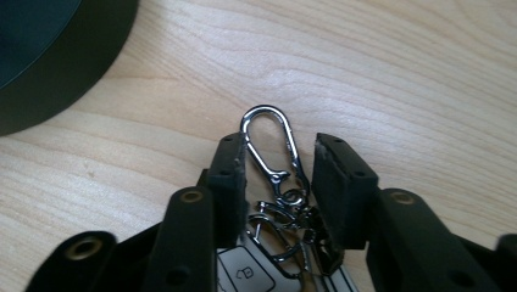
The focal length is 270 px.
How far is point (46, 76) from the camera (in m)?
0.095
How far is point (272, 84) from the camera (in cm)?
12.1
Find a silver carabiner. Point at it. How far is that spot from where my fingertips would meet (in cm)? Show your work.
Where the fingertips would meet: pixel (279, 161), depth ≈ 11.2 cm
Silver carabiner: pixel (293, 197), depth ≈ 10.8 cm
Forward = object depth - fingertip depth = 10.8 - 11.2 = -0.4 cm
Right of the fingertips ≈ 0.6 cm
Down from the fingertips ≈ 1.5 cm
Total distance = √(forward² + right² + down²) = √((-0.4)² + 0.6² + 1.5²) = 1.7 cm
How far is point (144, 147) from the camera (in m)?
0.117
